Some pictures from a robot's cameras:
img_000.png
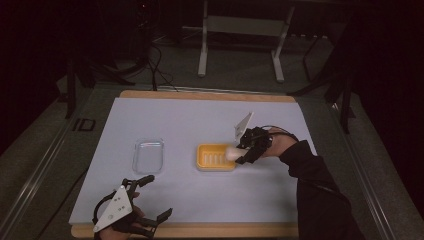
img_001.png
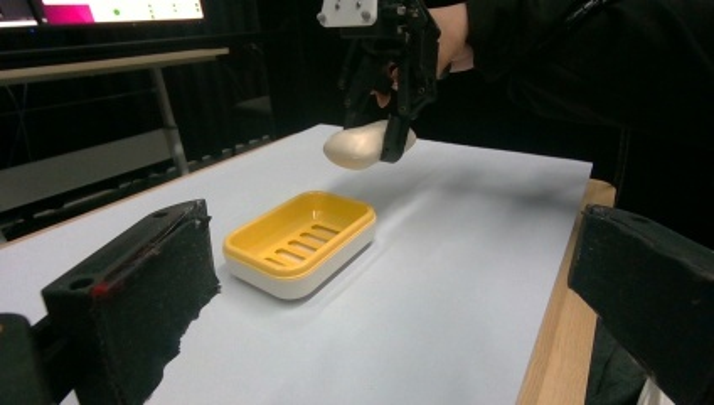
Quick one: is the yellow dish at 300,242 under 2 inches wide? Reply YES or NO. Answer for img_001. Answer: NO
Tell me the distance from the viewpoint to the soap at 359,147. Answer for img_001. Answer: Approximately 12.1 inches
